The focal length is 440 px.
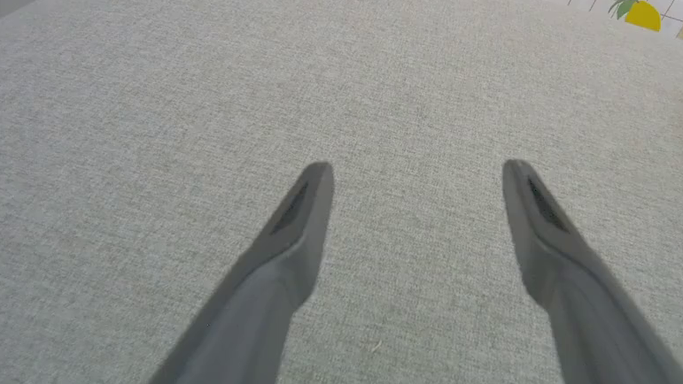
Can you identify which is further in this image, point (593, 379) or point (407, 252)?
point (407, 252)

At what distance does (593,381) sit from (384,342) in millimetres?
113

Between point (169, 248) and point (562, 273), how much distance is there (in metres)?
0.156

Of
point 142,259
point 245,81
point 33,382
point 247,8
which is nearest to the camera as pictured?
point 33,382

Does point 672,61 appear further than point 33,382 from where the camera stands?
Yes

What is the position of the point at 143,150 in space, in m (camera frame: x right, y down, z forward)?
(-0.092, -0.020, 0.214)

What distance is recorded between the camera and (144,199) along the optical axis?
198 millimetres

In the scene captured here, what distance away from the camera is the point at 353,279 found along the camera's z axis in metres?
0.181

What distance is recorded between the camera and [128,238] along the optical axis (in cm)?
18.8

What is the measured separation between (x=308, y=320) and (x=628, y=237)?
15.6 cm

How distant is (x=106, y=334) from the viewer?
16.8cm

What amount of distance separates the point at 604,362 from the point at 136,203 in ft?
0.611

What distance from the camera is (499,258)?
0.187m

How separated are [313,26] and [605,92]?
0.206 meters

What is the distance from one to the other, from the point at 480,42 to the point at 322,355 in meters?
0.238

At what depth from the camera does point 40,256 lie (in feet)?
0.601

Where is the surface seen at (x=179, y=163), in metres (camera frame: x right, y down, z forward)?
(-0.074, -0.014, 0.211)

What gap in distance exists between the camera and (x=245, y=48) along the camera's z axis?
0.875 feet

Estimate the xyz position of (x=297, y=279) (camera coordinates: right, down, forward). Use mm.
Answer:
(-8, 16, 85)

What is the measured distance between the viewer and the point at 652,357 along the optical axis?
57 mm

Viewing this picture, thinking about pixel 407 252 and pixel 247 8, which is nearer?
pixel 407 252

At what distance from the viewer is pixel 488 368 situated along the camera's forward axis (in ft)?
0.538

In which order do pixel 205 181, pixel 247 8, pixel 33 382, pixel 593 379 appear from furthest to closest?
pixel 247 8, pixel 205 181, pixel 33 382, pixel 593 379
